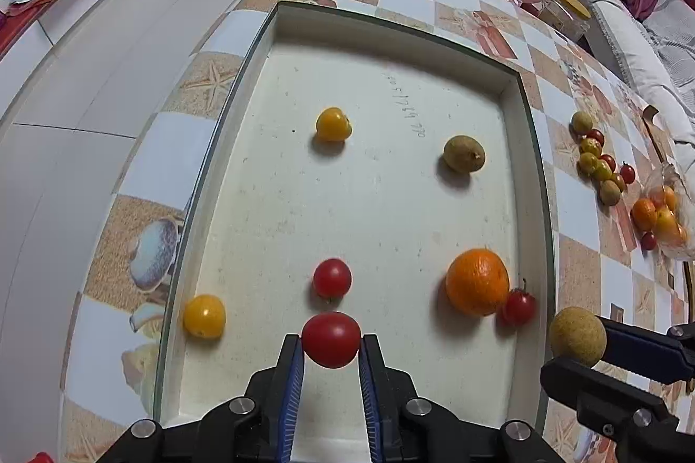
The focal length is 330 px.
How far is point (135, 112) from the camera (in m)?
0.800
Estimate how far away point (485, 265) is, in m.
0.164
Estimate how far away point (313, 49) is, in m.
0.221
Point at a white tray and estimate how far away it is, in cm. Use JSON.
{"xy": [276, 204], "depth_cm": 18.7}
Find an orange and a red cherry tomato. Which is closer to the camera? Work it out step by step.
Orange: at (476, 279), depth ≈ 16.2 cm
Red cherry tomato: at (329, 334), depth ≈ 11.5 cm
Depths: 11.5 < 16.2
Closer to the camera: red cherry tomato
